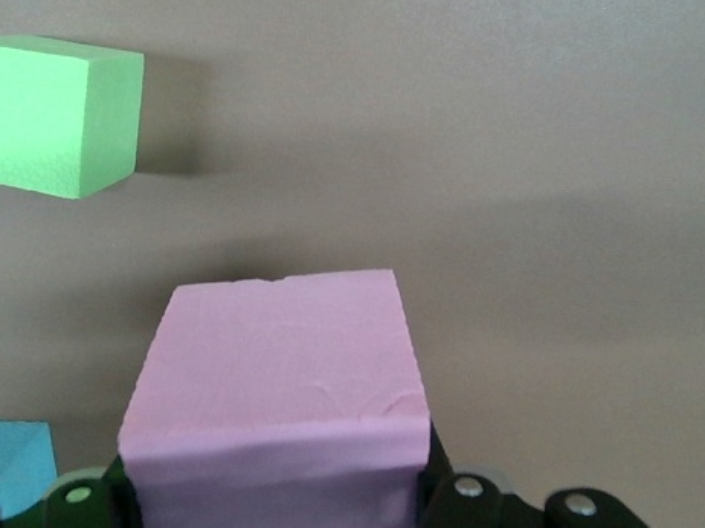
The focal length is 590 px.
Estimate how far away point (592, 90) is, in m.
0.271
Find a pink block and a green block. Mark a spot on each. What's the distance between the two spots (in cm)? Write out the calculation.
Pink block: pixel (275, 434), depth: about 11.0 cm
Green block: pixel (41, 110), depth: about 23.8 cm
Difference across the image: about 13.4 cm
Depth difference = 23.8 - 11.0 = 12.8 cm
Straight-line distance = sqrt(difference across the image^2 + depth difference^2) = sqrt(13.4^2 + 12.8^2) = 18.5 cm
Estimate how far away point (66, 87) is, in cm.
23.5
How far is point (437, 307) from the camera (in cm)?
30.5
